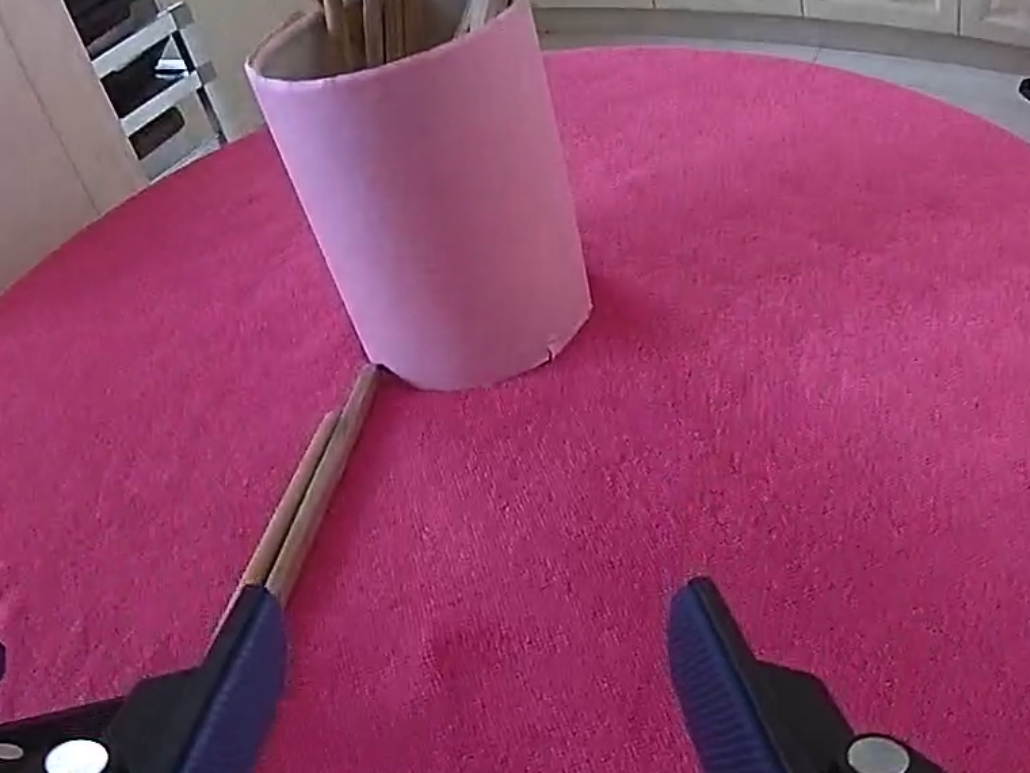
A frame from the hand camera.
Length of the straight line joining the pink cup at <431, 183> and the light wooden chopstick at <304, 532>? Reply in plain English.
The pink cup at <431, 183> and the light wooden chopstick at <304, 532> sit about 100 mm from each other.
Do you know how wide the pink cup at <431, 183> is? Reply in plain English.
To fit around the pink cup at <431, 183>, the fingers should spread 73 mm.
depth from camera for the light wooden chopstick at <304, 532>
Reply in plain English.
The camera is separated from the light wooden chopstick at <304, 532> by 226 mm.
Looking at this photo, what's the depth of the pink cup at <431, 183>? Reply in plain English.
Looking through the camera, the pink cup at <431, 183> is about 210 mm away.
